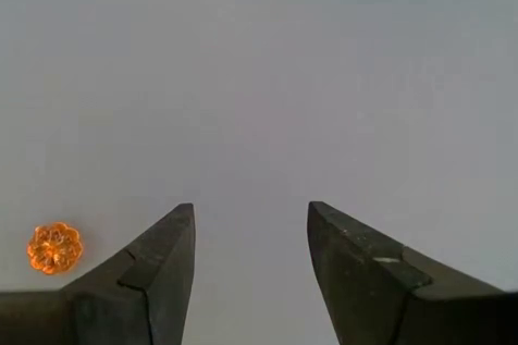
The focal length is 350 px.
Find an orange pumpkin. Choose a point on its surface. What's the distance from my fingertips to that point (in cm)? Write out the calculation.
Where the fingertips would meet: at (251, 224), depth ~ 10.9 cm
Orange pumpkin: at (56, 246), depth ~ 16.0 cm
Forward = object depth - fingertip depth = 16.0 - 10.9 = 5.1 cm
Right of the fingertips ~ -8.4 cm
Down from the fingertips ~ 1.9 cm
Total distance = sqrt(forward**2 + right**2 + down**2) = sqrt(5.1**2 + (-8.4)**2 + 1.9**2) = 10.0 cm
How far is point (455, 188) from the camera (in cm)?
19.2
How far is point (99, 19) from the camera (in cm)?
16.5
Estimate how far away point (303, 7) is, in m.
0.179
